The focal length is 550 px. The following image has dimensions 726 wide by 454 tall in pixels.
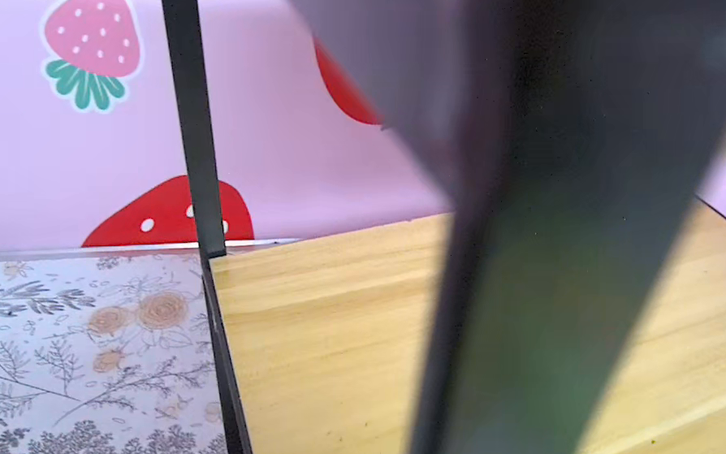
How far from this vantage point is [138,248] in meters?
0.507

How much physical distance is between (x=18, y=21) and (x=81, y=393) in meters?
0.241

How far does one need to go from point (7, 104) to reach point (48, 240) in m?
0.119

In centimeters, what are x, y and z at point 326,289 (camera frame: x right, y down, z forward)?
(-1.6, 2.7, 25.1)

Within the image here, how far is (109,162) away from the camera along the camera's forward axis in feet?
1.479

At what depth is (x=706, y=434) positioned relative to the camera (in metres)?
0.197

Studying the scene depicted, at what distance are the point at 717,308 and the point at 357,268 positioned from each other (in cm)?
17.2

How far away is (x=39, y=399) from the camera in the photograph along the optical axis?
0.396 metres

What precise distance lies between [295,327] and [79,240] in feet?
1.105

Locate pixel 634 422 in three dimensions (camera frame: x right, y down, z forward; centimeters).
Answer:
(10.4, 7.0, 20.0)

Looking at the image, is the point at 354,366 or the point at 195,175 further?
the point at 195,175

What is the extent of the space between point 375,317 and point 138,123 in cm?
28.9

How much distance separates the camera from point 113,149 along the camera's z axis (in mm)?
446

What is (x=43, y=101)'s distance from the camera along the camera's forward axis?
0.416m

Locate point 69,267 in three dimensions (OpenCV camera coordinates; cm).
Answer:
(-25.1, 3.3, 49.2)

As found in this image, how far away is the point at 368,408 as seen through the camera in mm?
205

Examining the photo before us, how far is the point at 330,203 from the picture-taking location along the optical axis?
0.516 meters

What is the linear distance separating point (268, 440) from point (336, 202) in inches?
13.15

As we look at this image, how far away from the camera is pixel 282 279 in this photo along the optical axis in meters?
0.255
